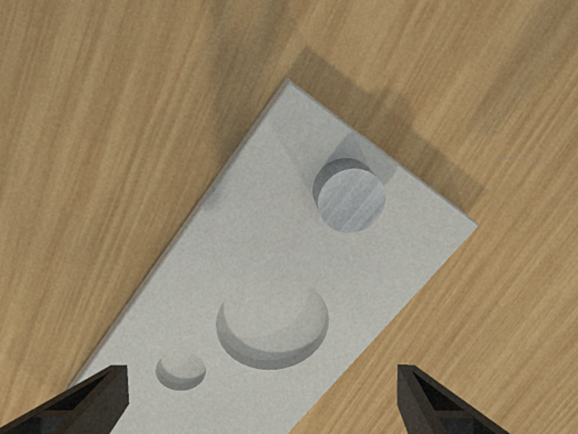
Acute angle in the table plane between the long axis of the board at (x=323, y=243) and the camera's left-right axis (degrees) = 53
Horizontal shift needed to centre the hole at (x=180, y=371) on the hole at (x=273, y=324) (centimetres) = 3.9
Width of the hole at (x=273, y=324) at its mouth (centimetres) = 4.1
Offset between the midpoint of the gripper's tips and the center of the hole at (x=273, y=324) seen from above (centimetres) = 1.6
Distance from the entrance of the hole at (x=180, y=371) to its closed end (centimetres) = 0.4
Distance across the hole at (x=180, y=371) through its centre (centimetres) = 1.8
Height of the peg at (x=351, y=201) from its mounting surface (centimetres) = 1.1
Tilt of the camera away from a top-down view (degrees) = 23
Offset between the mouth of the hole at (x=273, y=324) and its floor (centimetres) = 0.5
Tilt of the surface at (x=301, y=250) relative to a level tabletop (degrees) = 0
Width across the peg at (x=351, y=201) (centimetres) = 2.1
